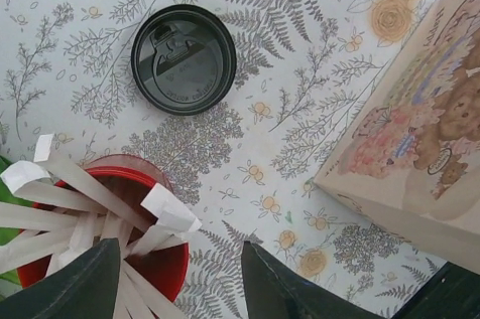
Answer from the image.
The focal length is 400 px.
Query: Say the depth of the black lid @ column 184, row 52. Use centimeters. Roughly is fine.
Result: approx. 35 centimeters
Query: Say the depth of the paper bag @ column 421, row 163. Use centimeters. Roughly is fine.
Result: approx. 27 centimeters
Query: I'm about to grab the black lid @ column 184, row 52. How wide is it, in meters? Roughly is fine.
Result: approx. 0.09 meters
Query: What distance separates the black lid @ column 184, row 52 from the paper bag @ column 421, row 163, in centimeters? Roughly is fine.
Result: approx. 21 centimeters
